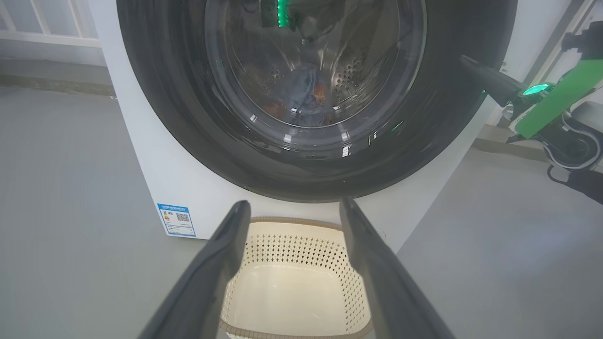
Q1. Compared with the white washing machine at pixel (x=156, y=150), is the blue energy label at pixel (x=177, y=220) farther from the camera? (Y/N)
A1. Y

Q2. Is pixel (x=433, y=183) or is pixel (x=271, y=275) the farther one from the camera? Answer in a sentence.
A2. It would be pixel (x=271, y=275).

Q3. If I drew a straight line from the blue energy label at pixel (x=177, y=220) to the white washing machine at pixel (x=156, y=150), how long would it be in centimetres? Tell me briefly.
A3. Around 19.0 cm.

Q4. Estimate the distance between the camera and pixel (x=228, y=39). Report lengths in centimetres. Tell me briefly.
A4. 32.0 cm.

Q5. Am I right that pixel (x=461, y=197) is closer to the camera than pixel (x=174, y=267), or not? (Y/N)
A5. N

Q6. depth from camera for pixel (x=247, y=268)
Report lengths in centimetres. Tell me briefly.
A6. Maybe 53.2 cm.

